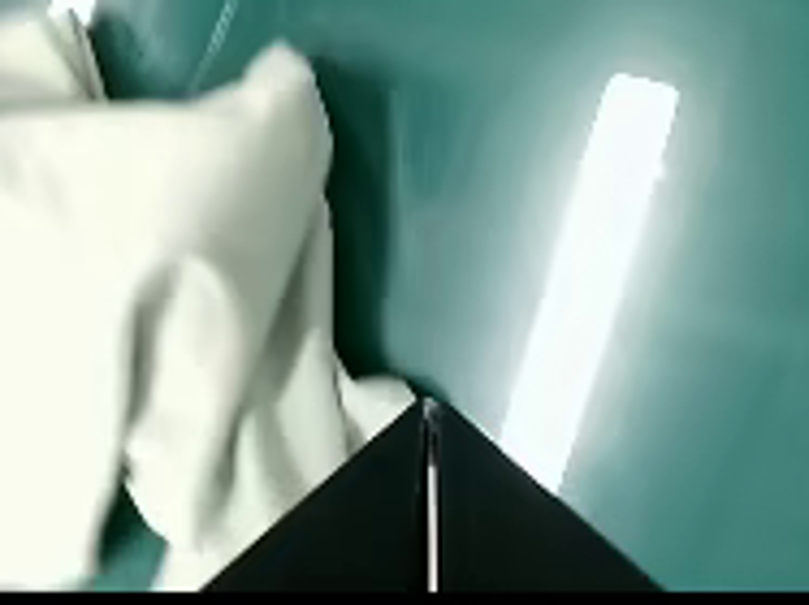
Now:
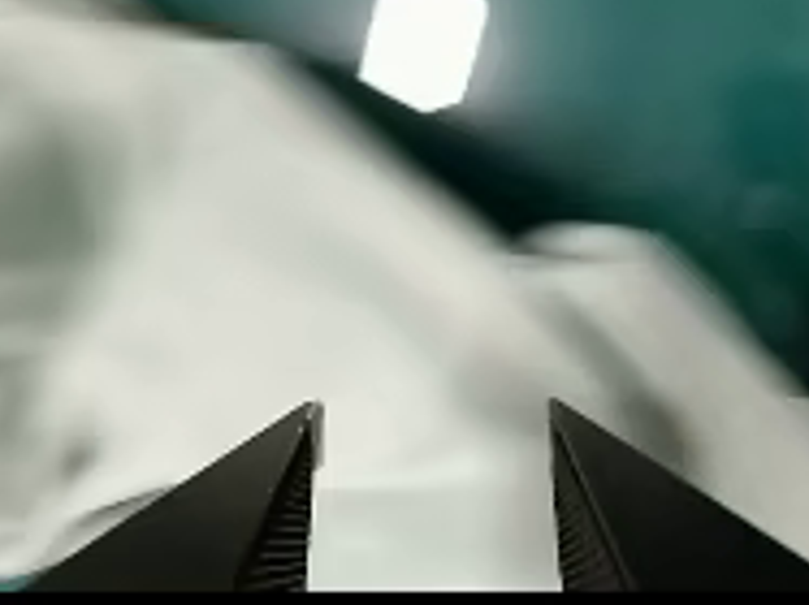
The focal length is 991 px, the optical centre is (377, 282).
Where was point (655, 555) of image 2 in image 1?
on the gripper
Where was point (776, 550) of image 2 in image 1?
on the gripper
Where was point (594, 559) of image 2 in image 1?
on the gripper
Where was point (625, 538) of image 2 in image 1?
on the gripper
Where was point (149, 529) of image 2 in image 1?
on the gripper
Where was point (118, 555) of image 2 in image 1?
on the gripper
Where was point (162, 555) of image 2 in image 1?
on the gripper
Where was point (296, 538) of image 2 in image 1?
on the gripper
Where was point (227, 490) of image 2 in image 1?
on the gripper
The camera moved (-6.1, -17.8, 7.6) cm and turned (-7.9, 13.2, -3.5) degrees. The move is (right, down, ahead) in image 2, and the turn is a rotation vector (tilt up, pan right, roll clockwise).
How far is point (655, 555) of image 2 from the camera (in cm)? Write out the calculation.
In image 1: it moves with the camera, so can't triangulate
Depth by eye: about 12.1 cm
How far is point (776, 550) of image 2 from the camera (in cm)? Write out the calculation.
In image 1: it moves with the camera, so can't triangulate
Depth by eye: about 11.5 cm
